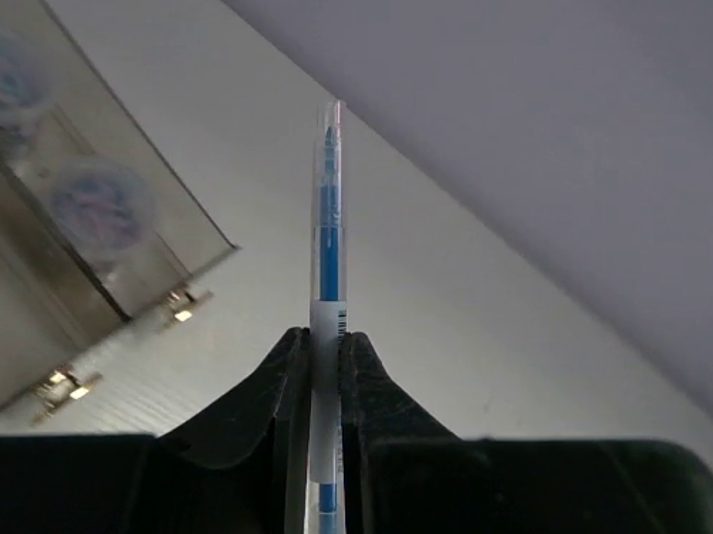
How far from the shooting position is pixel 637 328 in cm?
67.5

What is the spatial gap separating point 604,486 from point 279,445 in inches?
1.97

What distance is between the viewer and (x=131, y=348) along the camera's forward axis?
0.34 meters

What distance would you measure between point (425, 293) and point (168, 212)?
260 millimetres

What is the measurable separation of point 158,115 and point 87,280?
172 millimetres

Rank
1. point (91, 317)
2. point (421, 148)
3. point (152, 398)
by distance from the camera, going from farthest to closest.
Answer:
point (421, 148) → point (152, 398) → point (91, 317)

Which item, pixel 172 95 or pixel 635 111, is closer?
pixel 172 95

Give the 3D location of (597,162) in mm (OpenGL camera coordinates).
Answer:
(221, 96, -513)

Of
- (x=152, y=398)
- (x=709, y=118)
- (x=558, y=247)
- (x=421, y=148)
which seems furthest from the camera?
(x=558, y=247)

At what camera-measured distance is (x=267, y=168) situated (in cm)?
45.1

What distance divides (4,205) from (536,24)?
38.9 centimetres

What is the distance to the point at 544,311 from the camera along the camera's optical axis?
61.1 cm

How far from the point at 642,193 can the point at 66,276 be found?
48.9cm

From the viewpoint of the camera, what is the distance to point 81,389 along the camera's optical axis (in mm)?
311

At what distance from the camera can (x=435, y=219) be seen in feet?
1.83

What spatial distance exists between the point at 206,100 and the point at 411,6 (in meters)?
0.18

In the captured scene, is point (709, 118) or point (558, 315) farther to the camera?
point (558, 315)

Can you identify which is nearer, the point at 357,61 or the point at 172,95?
the point at 172,95

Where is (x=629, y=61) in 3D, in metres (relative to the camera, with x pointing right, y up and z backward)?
(0.212, 0.159, -0.435)

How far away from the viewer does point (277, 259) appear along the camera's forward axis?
425 mm

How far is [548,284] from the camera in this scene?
0.64m

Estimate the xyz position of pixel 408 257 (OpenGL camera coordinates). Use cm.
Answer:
(4.7, 0.8, -51.2)

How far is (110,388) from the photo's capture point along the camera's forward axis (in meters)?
0.32
